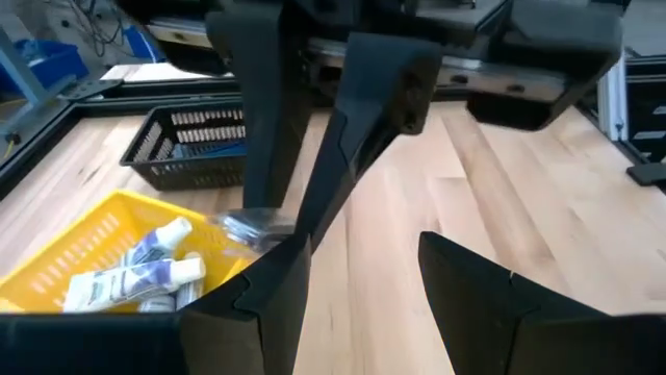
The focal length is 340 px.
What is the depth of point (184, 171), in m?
0.344
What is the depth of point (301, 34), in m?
0.130
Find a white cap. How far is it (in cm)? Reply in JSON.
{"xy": [177, 229], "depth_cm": 26.6}
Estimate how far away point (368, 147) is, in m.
0.120
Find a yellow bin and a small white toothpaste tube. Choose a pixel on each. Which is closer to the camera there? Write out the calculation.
Yellow bin: at (86, 249), depth ≈ 27.4 cm
Small white toothpaste tube: at (102, 290), depth ≈ 24.2 cm
Comparison: 24.2 < 27.4
Closer: small white toothpaste tube
